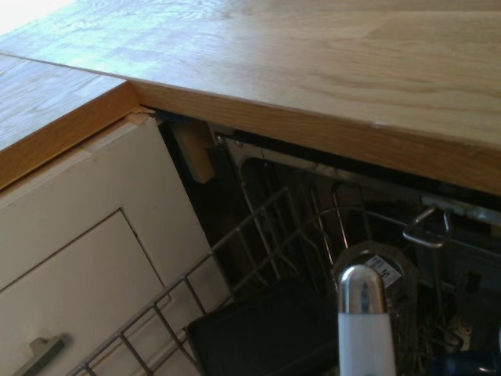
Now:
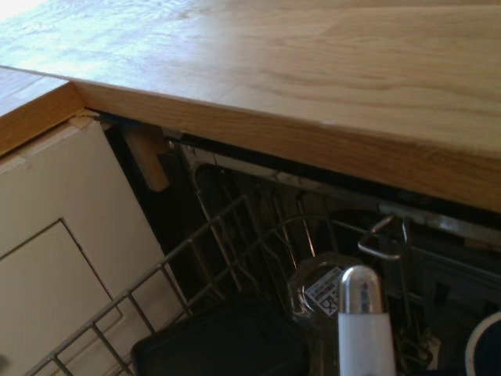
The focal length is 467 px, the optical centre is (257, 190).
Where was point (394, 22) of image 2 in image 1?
[436, 26]
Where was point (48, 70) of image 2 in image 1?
[103, 69]
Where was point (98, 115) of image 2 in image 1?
[153, 112]
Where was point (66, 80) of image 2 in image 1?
[123, 79]
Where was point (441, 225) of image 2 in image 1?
[479, 216]
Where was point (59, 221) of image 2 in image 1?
[119, 210]
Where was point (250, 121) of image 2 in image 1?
[304, 120]
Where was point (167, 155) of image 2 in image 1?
[214, 149]
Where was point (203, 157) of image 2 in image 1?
[250, 152]
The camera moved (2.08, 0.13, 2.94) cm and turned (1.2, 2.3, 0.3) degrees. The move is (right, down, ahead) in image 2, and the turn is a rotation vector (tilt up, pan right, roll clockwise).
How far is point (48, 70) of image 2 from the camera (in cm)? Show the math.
In image 1: (103, 69)
Lens distortion: small
With the camera's turn undone = (103, 69) rotated by (-1.2, -2.3, -0.3) degrees = (82, 79)
Disparity in x = 82 - 48 = 34 px
Pixels from centre = 82 - 257 = -175 px
Depth = (focal length * move right - pixels from centre * move ahead) / disparity = (467 * 2.08 - (-175) * 2.94) / 34 = (971.36 - (-514.5)) / 34 = 1485.86 / 34 = 43.7 cm
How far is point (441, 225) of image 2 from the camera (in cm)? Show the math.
In image 1: (479, 216)
Lens distortion: small
With the camera's turn undone = (479, 216) rotated by (-1.2, -2.3, -0.3) degrees = (457, 224)
Disparity in x = 457 - 441 = 16 px
Pixels from centre = 457 - 257 = 200 px
Depth = (focal length * move right - pixels from centre * move ahead) / disparity = (467 * 2.08 - 200 * 2.94) / 16 = (971.36 - 588) / 16 = 383.36 / 16 = 24.0 cm
